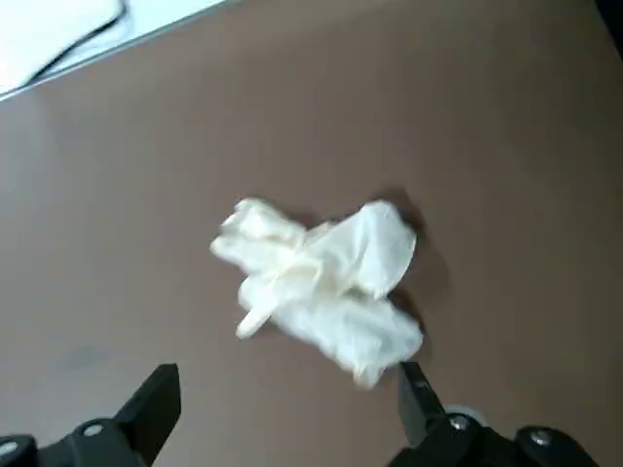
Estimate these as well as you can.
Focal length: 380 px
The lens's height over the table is 0.36 m.
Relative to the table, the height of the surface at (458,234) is 0.00 m.
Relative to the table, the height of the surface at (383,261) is 0.02 m.
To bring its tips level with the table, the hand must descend 0.20 m.
